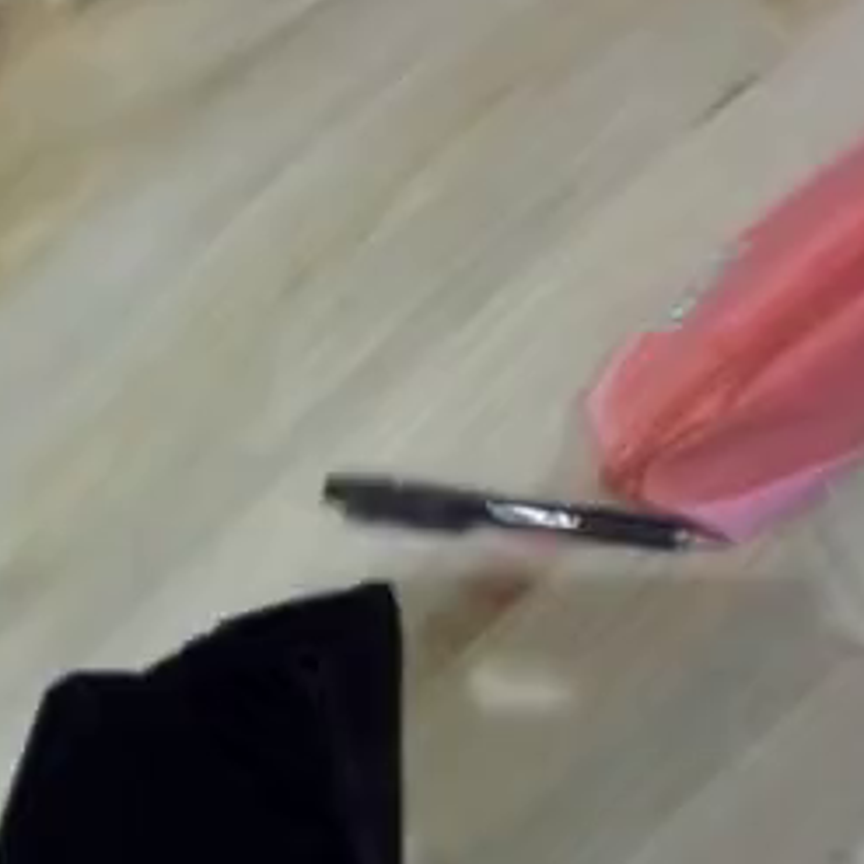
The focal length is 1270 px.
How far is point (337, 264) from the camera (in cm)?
48.6
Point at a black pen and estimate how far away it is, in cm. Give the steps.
Location: (428, 508)
Edges: (325, 493), (723, 548)
Span in pixels = √((723 − 325)² + (548 − 493)²) = 402 px
Real span ≈ 14.5 cm
Distance from the camera = focal length × real span / span in pixels = 1270 × 14.5 / 402 = 45.8 cm
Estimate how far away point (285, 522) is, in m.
0.475
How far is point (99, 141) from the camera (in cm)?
50.3
